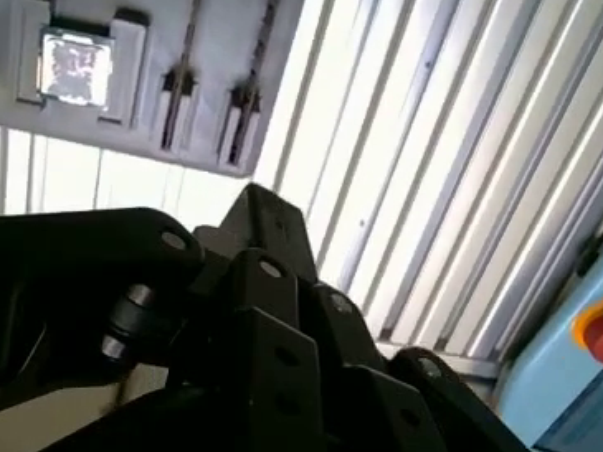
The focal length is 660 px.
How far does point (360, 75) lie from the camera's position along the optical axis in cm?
35.3

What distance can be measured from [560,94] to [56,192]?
0.285 m

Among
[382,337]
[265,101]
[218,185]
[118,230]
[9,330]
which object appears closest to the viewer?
[9,330]

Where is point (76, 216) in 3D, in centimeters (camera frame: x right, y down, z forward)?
(-3.6, -0.1, 10.3)

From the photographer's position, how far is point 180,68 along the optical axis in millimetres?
333

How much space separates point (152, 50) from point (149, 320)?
25.3cm

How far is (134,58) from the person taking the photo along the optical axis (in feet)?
1.061

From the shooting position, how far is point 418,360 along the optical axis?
119 millimetres

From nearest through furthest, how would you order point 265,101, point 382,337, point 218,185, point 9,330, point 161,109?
point 9,330 < point 161,109 < point 265,101 < point 218,185 < point 382,337

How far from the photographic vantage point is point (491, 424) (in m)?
0.109

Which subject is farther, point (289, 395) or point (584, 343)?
point (584, 343)

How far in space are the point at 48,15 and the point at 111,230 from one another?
9.72 inches

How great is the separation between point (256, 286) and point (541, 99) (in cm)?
30.3

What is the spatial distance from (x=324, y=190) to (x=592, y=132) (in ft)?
0.493

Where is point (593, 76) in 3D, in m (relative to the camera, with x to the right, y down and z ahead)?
(0.153, -0.078, 0.364)

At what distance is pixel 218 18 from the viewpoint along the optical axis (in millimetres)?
325

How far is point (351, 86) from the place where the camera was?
0.356 meters

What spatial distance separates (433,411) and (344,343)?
18mm

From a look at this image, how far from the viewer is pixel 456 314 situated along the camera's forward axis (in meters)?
0.441

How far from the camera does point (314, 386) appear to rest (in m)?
0.088

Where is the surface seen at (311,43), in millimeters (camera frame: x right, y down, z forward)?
(4, -94, 342)

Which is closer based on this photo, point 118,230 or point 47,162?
point 118,230

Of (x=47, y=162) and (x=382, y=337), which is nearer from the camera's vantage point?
(x=47, y=162)
